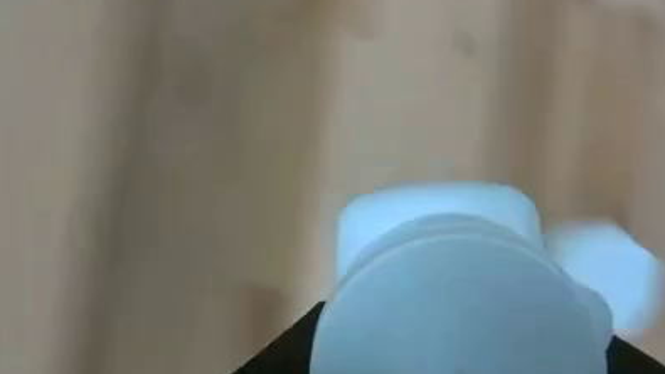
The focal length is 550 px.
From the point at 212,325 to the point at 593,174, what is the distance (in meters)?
0.217

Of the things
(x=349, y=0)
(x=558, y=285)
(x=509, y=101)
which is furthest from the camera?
(x=349, y=0)

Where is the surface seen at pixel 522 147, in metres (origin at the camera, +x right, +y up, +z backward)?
(0.099, 0.021, -0.278)

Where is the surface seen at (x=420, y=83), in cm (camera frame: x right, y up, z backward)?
(4.8, 5.5, -29.5)

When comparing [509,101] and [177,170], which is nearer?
[509,101]

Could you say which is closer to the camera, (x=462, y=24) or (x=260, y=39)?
(x=462, y=24)

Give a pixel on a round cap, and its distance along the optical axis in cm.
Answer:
[458,371], 6.7 cm

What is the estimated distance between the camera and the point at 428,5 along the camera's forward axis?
0.984 ft

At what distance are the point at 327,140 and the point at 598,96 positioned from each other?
0.470 feet

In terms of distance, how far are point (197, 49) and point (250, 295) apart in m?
0.143

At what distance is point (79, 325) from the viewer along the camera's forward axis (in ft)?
1.036

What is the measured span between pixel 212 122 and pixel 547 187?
18.6 cm

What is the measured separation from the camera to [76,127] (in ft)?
1.096

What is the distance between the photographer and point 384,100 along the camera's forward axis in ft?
0.976

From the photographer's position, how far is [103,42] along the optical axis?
1.110 ft

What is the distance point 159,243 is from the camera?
31.3 centimetres

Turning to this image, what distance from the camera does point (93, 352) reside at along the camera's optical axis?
1.022 ft

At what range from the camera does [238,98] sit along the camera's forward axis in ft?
1.035
